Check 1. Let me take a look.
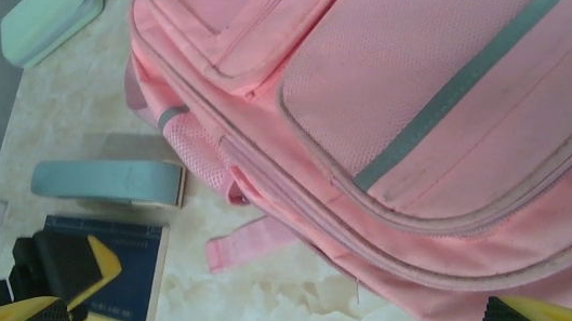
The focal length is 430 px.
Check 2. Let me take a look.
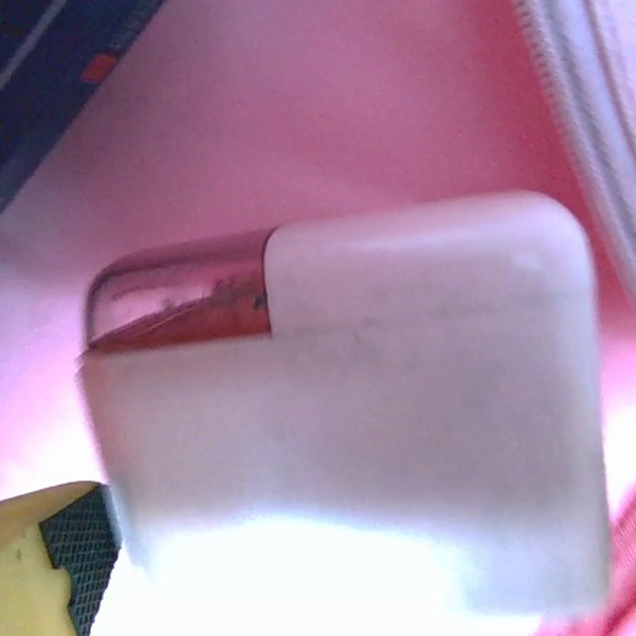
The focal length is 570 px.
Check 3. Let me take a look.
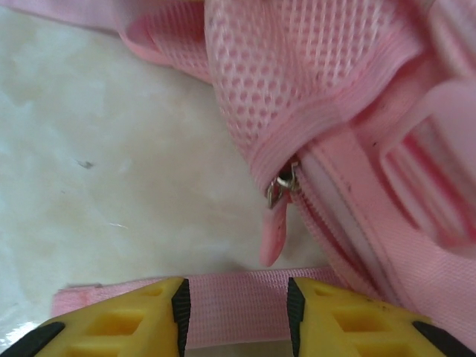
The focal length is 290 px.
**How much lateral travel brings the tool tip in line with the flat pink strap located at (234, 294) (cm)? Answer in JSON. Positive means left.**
{"left_cm": 0.2}

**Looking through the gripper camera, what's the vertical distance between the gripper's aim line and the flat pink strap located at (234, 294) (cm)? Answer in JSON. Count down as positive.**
{"down_cm": 1.9}

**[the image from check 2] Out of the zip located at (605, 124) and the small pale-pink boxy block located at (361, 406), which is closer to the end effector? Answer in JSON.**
{"estimate": "small pale-pink boxy block"}

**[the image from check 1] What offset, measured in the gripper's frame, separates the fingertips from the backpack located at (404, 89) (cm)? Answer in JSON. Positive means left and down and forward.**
{"left_cm": -6.4, "down_cm": -1.2, "forward_cm": 13.3}

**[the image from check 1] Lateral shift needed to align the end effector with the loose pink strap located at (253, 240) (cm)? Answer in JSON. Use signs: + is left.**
{"left_cm": 1.6}

